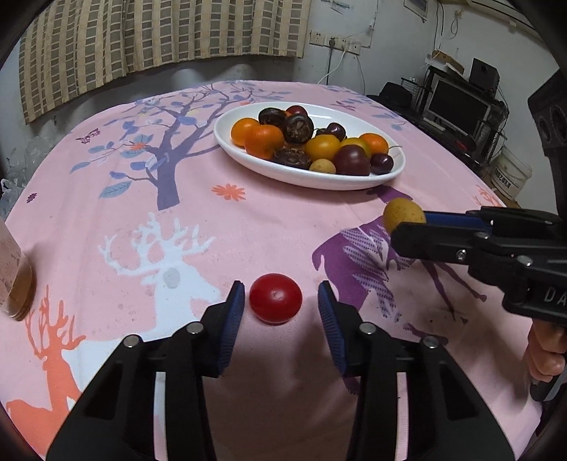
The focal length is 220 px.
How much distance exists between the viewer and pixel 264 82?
0.54 meters

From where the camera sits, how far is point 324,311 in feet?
0.36

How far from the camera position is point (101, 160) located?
0.763ft

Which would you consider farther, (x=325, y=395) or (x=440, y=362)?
(x=325, y=395)

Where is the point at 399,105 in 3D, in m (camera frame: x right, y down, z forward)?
(0.678, -0.729, 0.955)

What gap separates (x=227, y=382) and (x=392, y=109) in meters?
1.35

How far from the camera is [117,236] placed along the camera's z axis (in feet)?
0.51

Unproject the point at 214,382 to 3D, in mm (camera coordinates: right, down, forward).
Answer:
(-37, 85, 99)

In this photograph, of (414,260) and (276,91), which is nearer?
(414,260)

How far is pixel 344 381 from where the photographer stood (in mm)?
105

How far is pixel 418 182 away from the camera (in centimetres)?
26.0

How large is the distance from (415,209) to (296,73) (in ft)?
3.82

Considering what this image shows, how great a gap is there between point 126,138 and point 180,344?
0.37 metres

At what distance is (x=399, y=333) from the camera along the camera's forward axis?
0.415 ft

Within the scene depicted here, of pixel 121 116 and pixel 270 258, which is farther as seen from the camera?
pixel 121 116

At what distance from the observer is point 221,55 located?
683 mm

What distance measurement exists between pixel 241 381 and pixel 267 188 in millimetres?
170

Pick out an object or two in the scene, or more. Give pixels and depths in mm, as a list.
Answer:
- red cherry tomato (275, 299): 117 mm
- white oval plate (245, 156): 189 mm
